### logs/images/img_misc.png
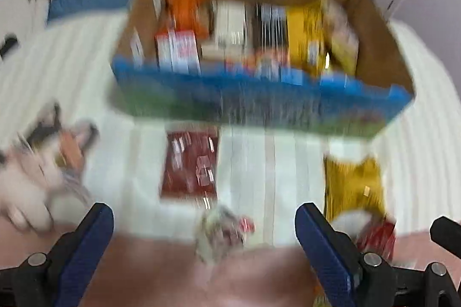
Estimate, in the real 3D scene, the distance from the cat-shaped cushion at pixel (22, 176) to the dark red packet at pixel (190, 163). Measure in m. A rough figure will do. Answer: 0.22 metres
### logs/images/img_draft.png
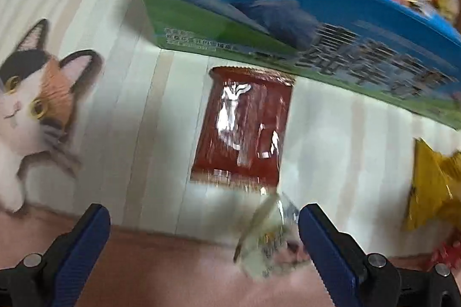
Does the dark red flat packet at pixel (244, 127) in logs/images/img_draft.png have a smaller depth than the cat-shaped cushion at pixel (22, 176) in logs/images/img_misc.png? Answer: yes
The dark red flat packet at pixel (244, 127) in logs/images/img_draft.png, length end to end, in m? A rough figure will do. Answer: 0.09 metres
